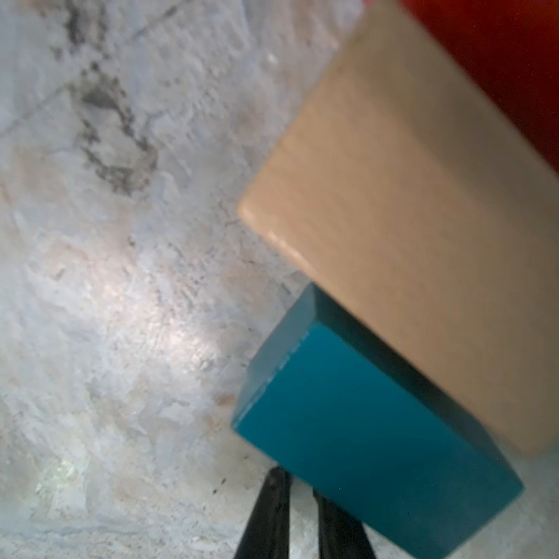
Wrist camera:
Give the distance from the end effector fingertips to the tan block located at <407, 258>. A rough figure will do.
3 inches.
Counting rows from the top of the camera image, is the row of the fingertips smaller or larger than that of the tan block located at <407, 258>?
Larger.
